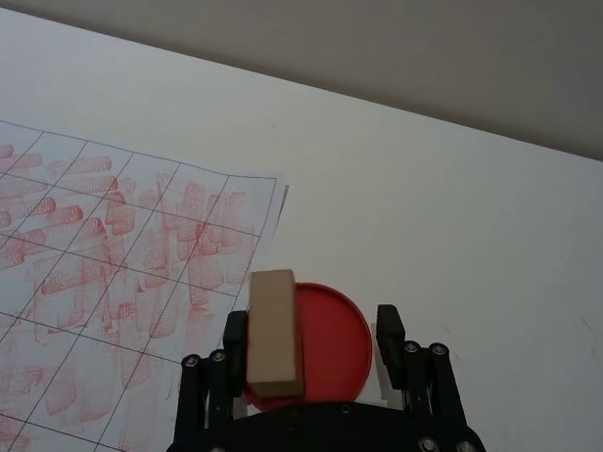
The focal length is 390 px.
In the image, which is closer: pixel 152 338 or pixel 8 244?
pixel 152 338

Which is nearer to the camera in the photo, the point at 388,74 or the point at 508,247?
the point at 508,247

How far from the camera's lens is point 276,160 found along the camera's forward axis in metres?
0.249

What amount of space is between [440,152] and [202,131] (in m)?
0.160

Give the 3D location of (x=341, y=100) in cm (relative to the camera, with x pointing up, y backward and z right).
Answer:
(9.0, -27.6, 2.8)

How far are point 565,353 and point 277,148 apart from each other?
0.201m

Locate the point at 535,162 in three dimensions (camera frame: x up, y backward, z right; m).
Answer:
(0.042, -0.252, 0.155)

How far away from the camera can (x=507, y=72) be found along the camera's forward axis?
0.245 m

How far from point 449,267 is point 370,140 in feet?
0.322

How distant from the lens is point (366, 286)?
214 mm

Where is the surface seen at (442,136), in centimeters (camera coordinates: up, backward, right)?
(6.1, -26.1, 9.6)

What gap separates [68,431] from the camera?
0.170 meters

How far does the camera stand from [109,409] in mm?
176

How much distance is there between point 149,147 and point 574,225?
0.889 feet

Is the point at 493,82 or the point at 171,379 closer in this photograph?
the point at 171,379

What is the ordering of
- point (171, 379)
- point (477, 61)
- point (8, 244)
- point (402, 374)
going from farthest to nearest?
point (477, 61) > point (8, 244) > point (171, 379) > point (402, 374)

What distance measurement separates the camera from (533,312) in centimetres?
20.8

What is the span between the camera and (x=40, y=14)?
1.054 ft

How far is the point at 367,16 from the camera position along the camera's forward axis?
0.249 metres

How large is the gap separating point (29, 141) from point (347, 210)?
211 millimetres

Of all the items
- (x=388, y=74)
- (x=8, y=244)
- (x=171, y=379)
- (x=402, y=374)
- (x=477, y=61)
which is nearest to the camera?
(x=402, y=374)

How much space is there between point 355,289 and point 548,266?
0.114 meters

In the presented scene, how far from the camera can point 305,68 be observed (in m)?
0.295
